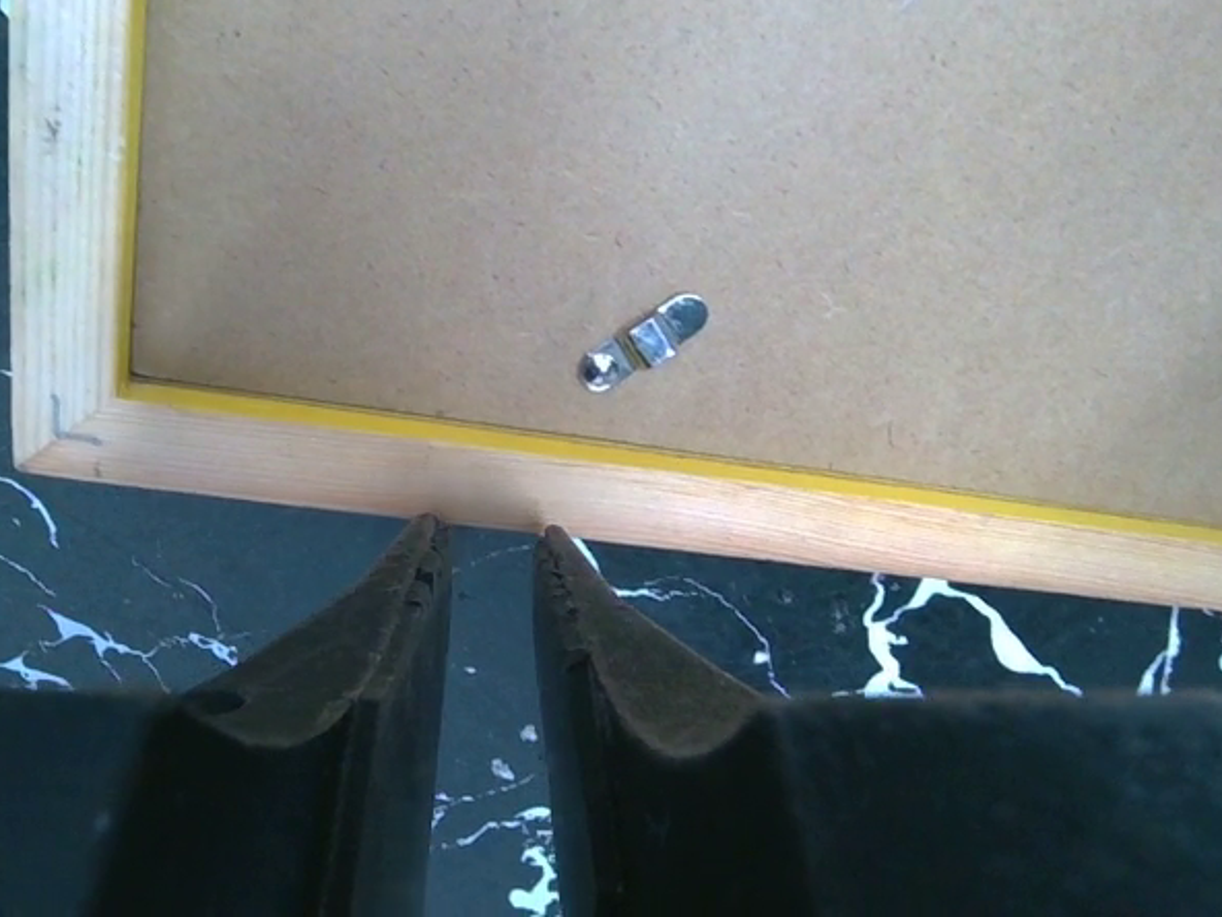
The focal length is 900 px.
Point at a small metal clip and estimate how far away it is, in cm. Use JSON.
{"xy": [649, 343], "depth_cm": 14.9}
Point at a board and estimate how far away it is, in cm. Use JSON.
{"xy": [995, 151], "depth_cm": 14.3}
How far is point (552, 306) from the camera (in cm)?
14.5
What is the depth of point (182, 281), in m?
0.136
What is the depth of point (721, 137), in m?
0.137
